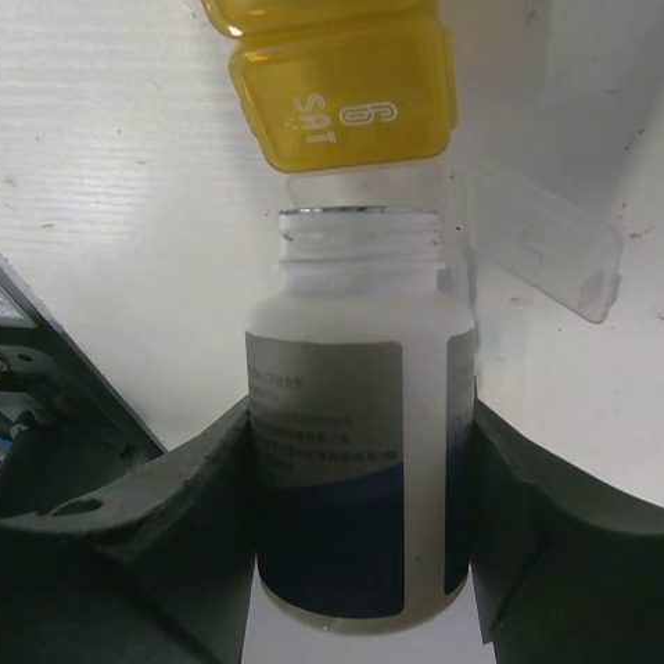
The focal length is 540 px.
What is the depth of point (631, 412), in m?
0.236
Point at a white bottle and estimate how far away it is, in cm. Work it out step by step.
Position in the image: (362, 352)
Opposite edges: (360, 208), (360, 631)
Apparent size = 631 - 208 = 423 px
Real size ≈ 8.3 cm
Distance = focal length × real size / apparent size = 540 × 8.3 / 423 = 10.6 cm
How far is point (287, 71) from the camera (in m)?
0.099
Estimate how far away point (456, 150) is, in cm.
13.7
